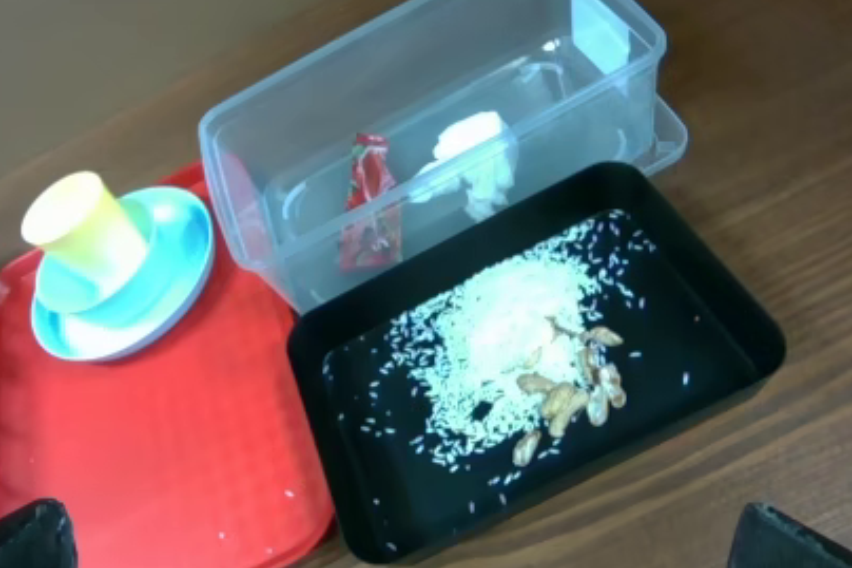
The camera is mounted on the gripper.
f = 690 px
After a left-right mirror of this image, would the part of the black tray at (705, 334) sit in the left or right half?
left
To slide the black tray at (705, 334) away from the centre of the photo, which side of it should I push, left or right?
left
